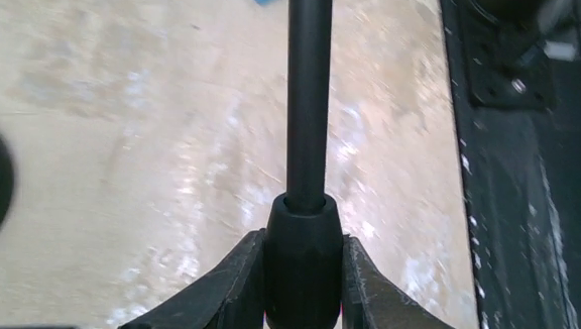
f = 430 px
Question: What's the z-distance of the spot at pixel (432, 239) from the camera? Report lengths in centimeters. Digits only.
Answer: 28

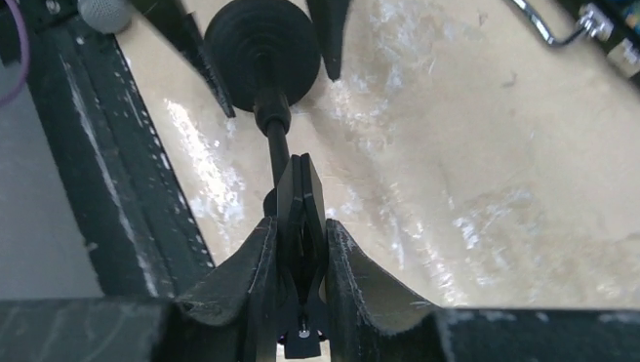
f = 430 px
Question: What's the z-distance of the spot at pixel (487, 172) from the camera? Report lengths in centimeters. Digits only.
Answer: 40

